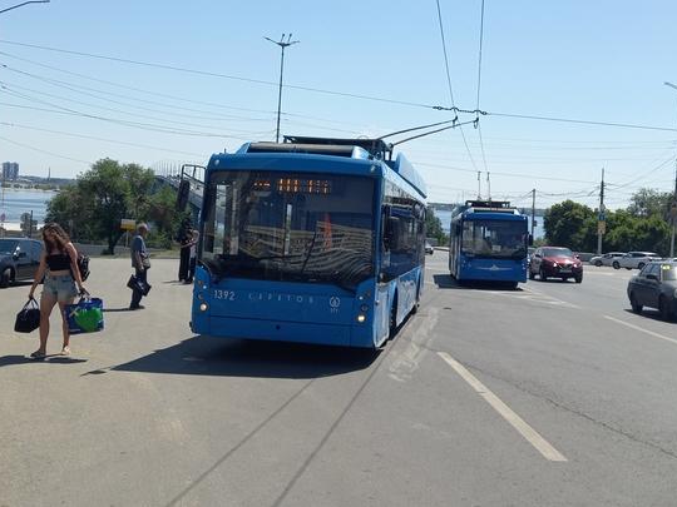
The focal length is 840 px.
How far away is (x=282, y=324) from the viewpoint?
1130 centimetres

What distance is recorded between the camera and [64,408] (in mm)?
8286

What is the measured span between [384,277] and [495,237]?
20357mm

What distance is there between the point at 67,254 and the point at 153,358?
1871mm

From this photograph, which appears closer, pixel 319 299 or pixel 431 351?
pixel 319 299

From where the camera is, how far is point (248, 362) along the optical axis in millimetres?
11796

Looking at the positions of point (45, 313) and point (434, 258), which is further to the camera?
point (434, 258)

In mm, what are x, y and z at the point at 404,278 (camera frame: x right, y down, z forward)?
(1189, 452, 15161)

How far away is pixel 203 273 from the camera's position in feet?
37.7

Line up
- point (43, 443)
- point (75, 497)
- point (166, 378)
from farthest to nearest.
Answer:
point (166, 378) > point (43, 443) > point (75, 497)

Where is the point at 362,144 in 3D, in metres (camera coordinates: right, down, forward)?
(0.42, -1.88, 14.49)

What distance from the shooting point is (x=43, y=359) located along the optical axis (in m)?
11.1

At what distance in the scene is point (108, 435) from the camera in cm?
732

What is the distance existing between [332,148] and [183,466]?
6878mm

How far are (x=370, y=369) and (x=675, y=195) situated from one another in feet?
202

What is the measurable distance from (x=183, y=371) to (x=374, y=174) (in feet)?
11.9

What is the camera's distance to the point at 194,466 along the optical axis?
641cm

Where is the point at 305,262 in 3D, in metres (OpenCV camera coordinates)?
(-0.45, 0.12, 11.34)

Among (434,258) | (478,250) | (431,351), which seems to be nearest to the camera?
(431,351)

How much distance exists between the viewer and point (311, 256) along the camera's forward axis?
11.3m

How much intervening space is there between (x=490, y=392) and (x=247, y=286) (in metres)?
3.53

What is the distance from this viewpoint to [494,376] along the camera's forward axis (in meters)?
11.4

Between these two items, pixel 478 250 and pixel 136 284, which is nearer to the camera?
pixel 136 284
